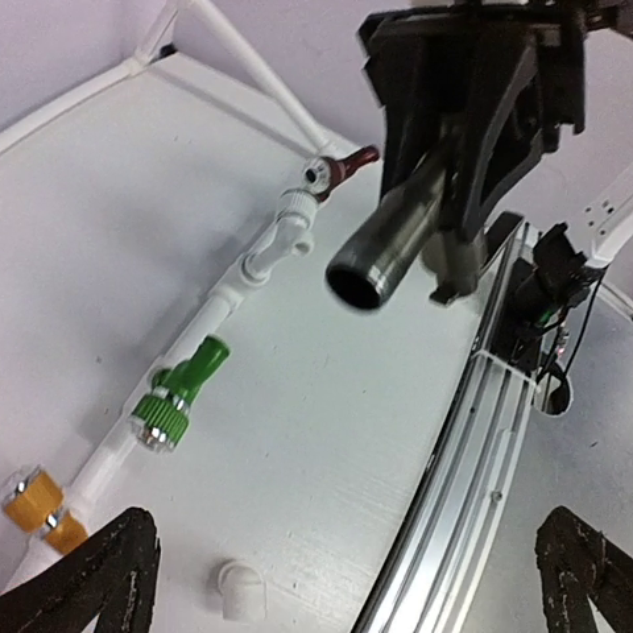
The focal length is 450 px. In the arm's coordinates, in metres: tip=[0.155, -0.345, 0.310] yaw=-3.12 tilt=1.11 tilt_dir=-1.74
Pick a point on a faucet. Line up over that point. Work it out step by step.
Faucet: at (332, 172)
Going straight down, the gripper lands at: (228, 570)
Error right in the picture ≈ 0.042 m
Error up in the picture ≈ 0.365 m
Picture right, in the arm's axes = (cos(yaw), sin(yaw)) = (cos(-3.12), sin(-3.12)) = (-1.000, -0.022)
Picture up, in the arm's axes = (-sin(yaw), cos(yaw)) = (0.022, -1.000)
Move = error right × picture right + error up × picture up = 0.042 × (-1.000, -0.022) + 0.365 × (0.022, -1.000) = (-0.034, -0.366) m
New position = tip + move = (0.155, -0.345) + (-0.034, -0.366) = (0.121, -0.711) m
Distance to move = √((-0.034)² + (-0.366)²) = 0.368 m
Lined up before the move (within 0.02 m)? 0.368 ≥ 0.02, so no
